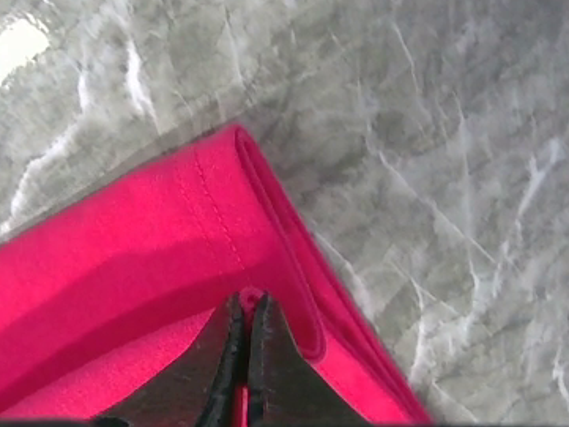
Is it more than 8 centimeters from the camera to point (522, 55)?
Yes
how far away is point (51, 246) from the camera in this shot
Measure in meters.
0.197 meters
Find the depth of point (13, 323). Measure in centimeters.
20.4 centimeters
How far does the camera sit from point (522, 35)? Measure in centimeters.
18.7 centimeters
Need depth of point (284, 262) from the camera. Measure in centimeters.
20.1 centimeters
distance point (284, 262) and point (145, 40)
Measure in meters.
0.080 meters
